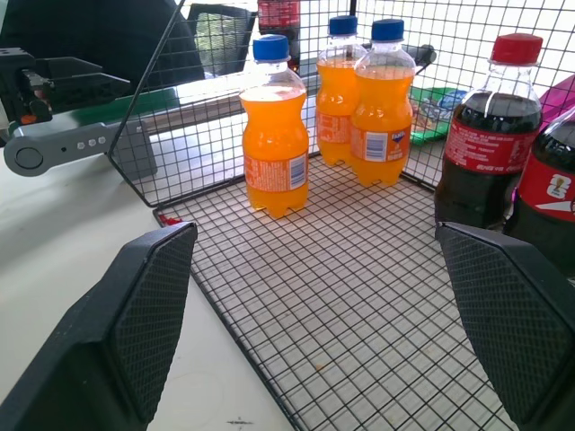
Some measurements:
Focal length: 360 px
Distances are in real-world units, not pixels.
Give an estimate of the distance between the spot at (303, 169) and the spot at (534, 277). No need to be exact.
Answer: Best guess: 0.28 m.
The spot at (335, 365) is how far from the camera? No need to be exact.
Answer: It's 0.22 m away.
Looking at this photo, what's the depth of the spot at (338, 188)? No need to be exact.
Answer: The camera is 0.39 m from the spot at (338, 188).
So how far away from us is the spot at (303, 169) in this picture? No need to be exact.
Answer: It's 0.34 m away.
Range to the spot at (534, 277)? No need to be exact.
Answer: Roughly 0.07 m.
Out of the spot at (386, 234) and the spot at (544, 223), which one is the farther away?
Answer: The spot at (386, 234) is further away.
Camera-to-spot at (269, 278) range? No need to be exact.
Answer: 0.29 m.
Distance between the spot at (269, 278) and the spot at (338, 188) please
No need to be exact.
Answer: 0.15 m
